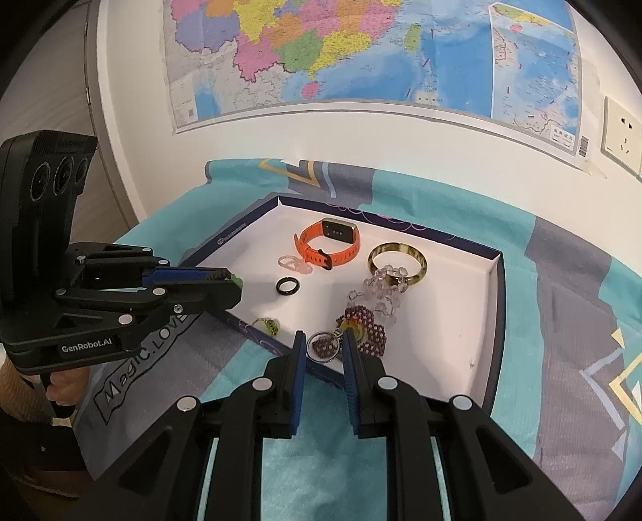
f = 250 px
### The orange watch: how wide? (in inches)
2.7 inches

